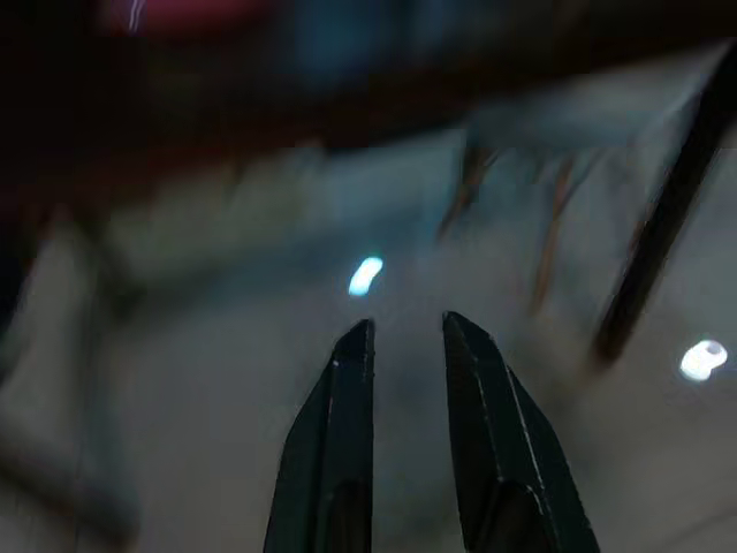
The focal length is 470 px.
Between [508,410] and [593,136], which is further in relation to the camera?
[593,136]

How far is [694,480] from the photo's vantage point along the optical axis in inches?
31.95

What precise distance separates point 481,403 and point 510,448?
0.010 m

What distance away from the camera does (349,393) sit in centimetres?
8.1

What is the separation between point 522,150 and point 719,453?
0.655 m

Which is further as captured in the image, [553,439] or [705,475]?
[705,475]

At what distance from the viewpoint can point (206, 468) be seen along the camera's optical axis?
2.904ft

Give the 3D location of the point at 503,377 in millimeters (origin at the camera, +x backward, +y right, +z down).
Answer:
(-85, 24, 19)

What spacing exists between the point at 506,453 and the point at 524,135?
36.02 inches

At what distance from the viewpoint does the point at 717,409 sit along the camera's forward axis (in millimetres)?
869

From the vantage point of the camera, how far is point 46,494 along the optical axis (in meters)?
0.770

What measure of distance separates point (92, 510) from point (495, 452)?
3.261ft

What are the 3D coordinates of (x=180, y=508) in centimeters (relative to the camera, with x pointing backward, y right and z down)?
(-84.2, -34.8, 42.5)

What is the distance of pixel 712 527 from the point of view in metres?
0.786

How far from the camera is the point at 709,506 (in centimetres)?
79.6

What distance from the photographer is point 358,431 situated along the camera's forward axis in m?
0.075

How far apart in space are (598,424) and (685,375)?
0.215 metres

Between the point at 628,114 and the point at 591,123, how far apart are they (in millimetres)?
66

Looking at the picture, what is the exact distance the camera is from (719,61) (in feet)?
2.054

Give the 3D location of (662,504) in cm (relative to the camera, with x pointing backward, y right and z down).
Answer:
(-80.0, 49.6, 39.6)
